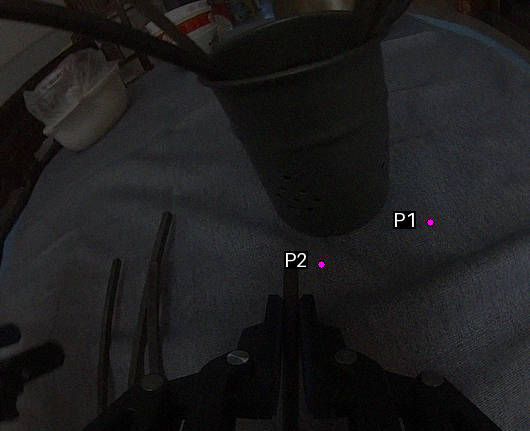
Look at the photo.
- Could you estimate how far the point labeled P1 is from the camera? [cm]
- about 13.5 cm
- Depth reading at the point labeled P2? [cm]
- about 14.4 cm
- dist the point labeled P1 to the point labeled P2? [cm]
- about 6.6 cm
